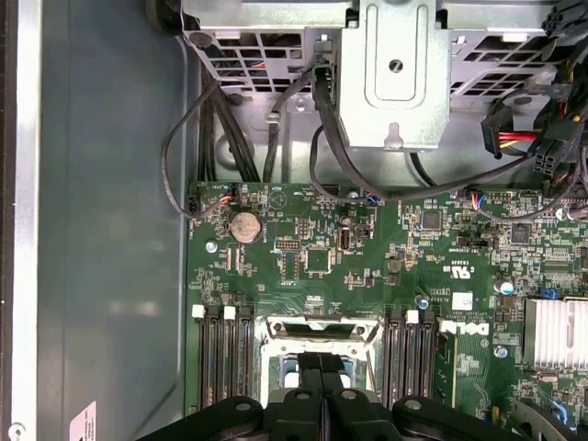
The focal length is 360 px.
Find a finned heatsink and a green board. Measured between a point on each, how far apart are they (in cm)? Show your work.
Finned heatsink: pixel (556, 325), depth ≈ 22.8 cm
Green board: pixel (432, 252), depth ≈ 24.0 cm
Gap in the image plane ≈ 8.8 cm
Depth gap = 24.0 - 22.8 = 1.2 cm
Distance = sqrt(gap in the image plane^2 + depth gap^2) = sqrt(8.8^2 + 1.2^2) = 8.9 cm
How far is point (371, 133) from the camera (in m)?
0.160
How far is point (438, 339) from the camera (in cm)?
23.0
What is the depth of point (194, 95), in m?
0.243
